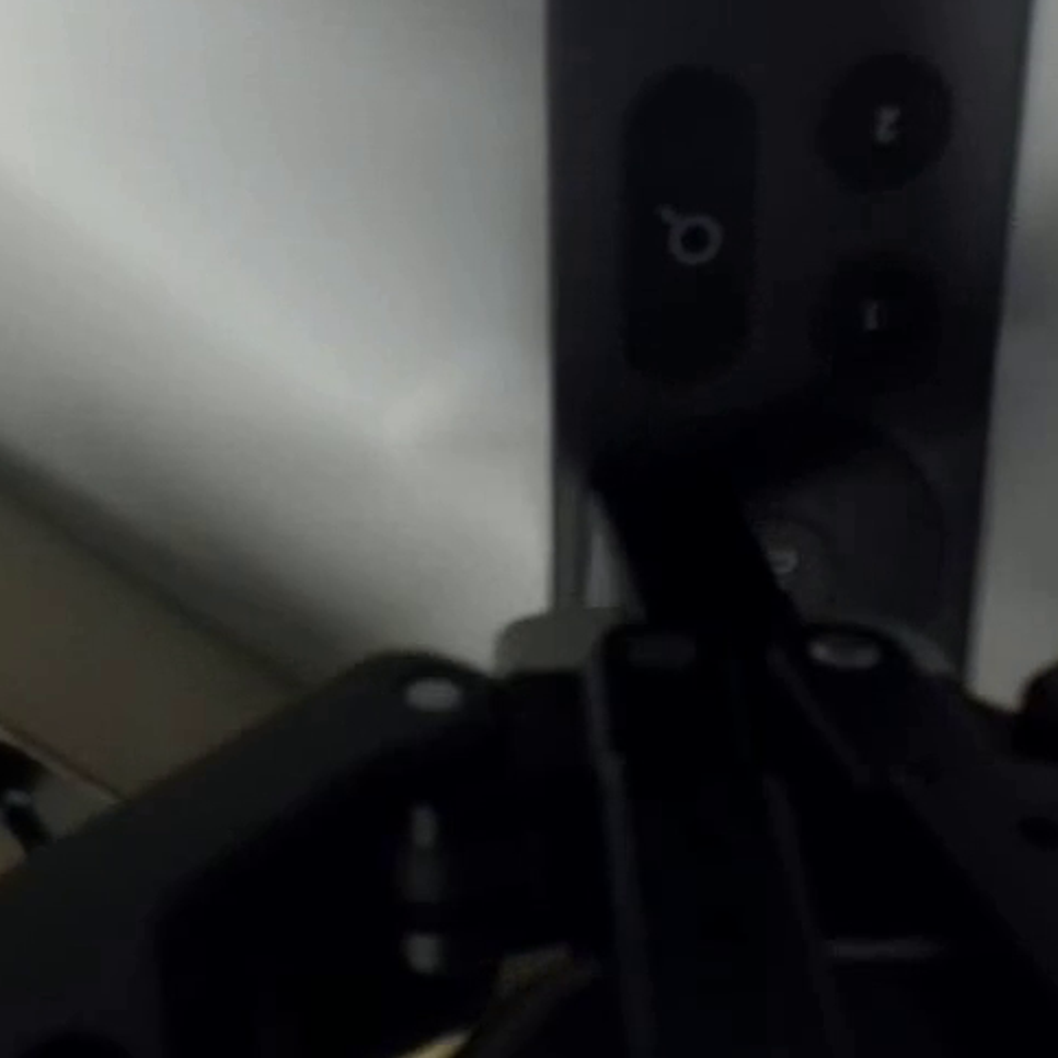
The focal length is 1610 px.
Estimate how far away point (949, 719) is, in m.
0.12
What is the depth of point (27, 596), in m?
0.16
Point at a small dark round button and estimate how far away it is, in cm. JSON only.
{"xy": [886, 115], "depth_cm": 15.3}
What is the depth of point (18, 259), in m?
0.17
